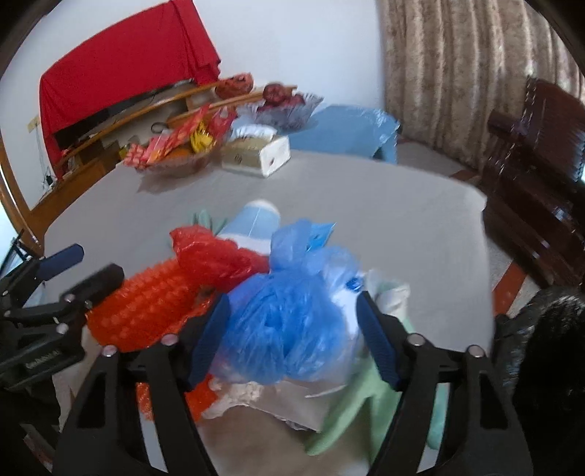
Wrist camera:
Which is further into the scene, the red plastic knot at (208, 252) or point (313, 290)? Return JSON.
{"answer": "red plastic knot at (208, 252)"}
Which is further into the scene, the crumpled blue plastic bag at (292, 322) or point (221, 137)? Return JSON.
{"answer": "point (221, 137)"}
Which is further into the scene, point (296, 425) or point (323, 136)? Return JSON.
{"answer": "point (323, 136)"}
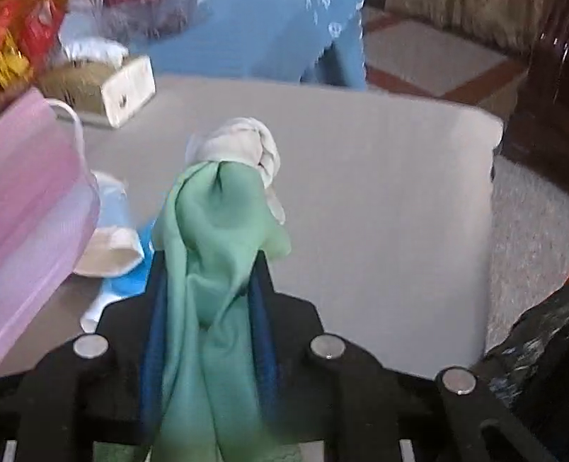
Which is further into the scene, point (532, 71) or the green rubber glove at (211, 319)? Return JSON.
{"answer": "point (532, 71)"}
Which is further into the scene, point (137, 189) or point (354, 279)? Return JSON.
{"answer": "point (137, 189)"}
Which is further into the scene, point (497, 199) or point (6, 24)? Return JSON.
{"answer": "point (497, 199)"}
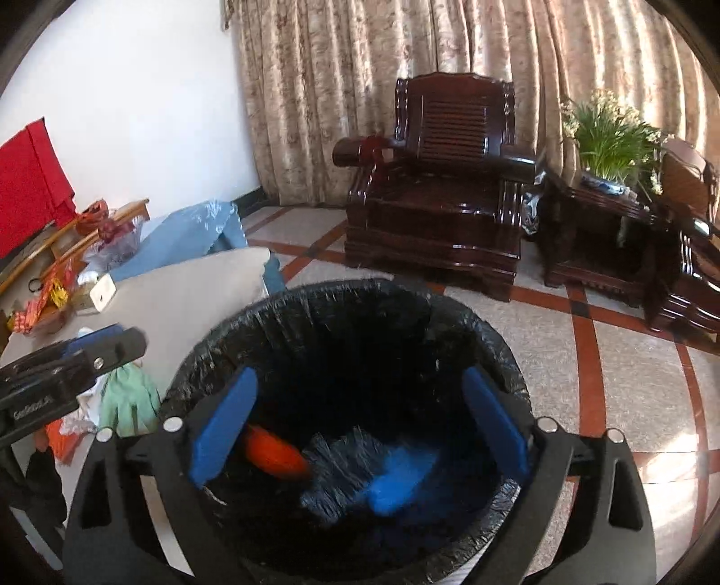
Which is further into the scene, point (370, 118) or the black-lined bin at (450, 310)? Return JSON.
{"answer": "point (370, 118)"}
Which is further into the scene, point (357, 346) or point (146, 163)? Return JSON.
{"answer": "point (146, 163)"}
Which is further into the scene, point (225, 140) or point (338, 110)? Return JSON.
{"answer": "point (225, 140)"}
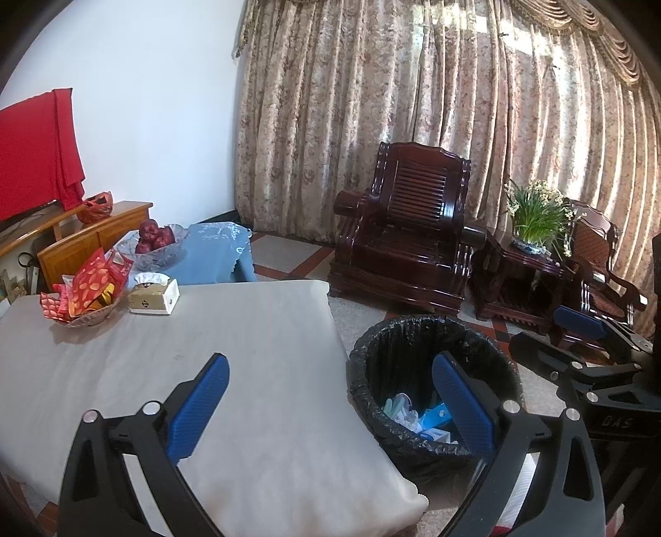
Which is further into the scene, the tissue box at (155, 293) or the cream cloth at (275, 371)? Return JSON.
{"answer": "tissue box"}
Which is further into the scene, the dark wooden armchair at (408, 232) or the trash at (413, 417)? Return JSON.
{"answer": "dark wooden armchair"}
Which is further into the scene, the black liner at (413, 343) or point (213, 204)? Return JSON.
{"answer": "point (213, 204)"}
